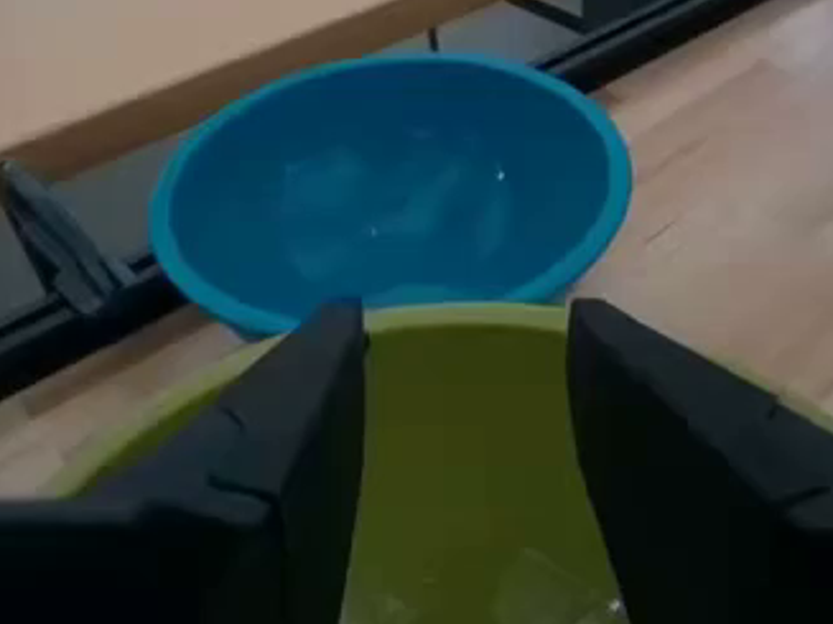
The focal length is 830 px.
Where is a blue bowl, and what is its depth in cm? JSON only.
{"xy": [411, 179], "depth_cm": 32.4}
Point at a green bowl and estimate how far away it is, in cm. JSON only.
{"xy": [480, 551], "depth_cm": 20.9}
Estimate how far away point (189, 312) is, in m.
0.320
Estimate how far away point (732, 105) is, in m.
0.391
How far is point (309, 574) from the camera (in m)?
0.071
